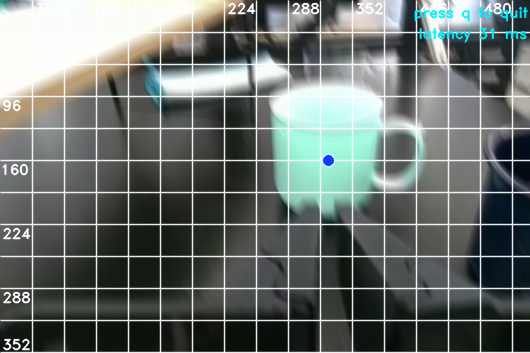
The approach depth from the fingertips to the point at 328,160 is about 0.160m.
